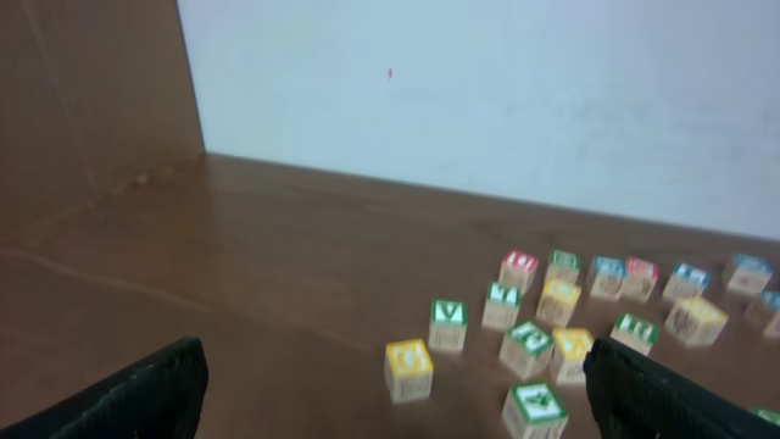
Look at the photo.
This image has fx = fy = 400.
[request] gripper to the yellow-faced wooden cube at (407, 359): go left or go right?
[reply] right
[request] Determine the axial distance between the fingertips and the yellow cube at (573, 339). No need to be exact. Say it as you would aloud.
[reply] one hundred seventy-seven millimetres
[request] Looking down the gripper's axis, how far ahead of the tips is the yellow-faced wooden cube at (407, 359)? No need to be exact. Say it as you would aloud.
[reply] one hundred fifty-one millimetres
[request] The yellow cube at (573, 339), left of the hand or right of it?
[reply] right
